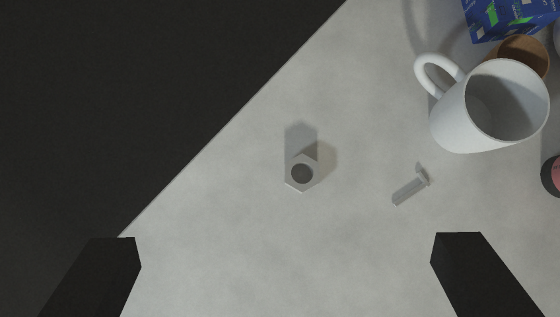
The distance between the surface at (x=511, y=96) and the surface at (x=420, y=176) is 10.6 centimetres.
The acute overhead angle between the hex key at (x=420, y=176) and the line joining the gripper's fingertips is 32 deg.
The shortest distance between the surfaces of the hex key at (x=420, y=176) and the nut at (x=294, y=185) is 7.4 centimetres.
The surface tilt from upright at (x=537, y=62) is 3 deg.
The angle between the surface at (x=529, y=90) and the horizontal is 89 deg.
